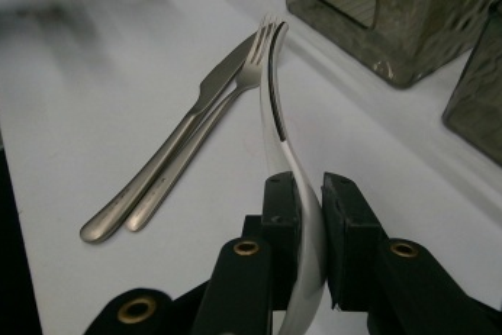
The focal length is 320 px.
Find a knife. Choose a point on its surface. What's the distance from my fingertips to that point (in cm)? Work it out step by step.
Where the fingertips would meet: at (299, 198), depth ≈ 11.2 cm
Knife: at (105, 221), depth ≈ 19.5 cm
Ahead = object depth − fingertip depth = 19.5 − 11.2 = 8.3 cm
Right of the fingertips ≈ -11.4 cm
Down from the fingertips ≈ 2.0 cm
Total distance = √(ahead² + right² + down²) = √(8.3² + (-11.4)² + 2.0²) = 14.2 cm
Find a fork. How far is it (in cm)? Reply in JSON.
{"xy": [248, 76], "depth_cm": 24.8}
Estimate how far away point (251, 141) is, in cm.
21.8
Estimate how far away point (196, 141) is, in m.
0.219
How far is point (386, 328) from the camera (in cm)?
6.4
